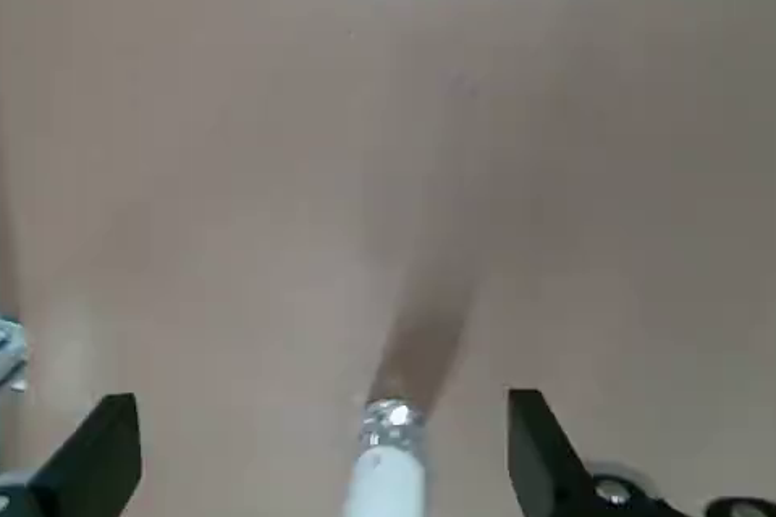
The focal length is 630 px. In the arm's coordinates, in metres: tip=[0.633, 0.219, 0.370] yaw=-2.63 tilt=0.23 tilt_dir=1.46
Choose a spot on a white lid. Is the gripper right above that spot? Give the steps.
White lid: pixel (377, 514)
Going straight down, the gripper lands at: (413, 110)
Error right in the image ≈ -0.012 m
Error up in the image ≈ -0.269 m
Image right, in the arm's axes = (cos(yaw), sin(yaw)) = (cos(-2.63), sin(-2.63)) = (-0.872, -0.490)
Image up, in the arm's axes = (-sin(yaw), cos(yaw)) = (0.490, -0.872)
Move = error right * image right + error up * image up = -0.012 * (-0.872, -0.490) + (-0.269) * (0.490, -0.872) = (-0.121, 0.240) m
Target = tip + move = (0.633, 0.219) + (-0.121, 0.240) = (0.512, 0.459) m
Distance to move = sqrt((-0.121)^2 + 0.240^2) = 0.269 m
Lined up (within 0.02 m)? 0.269 >= 0.02, so no
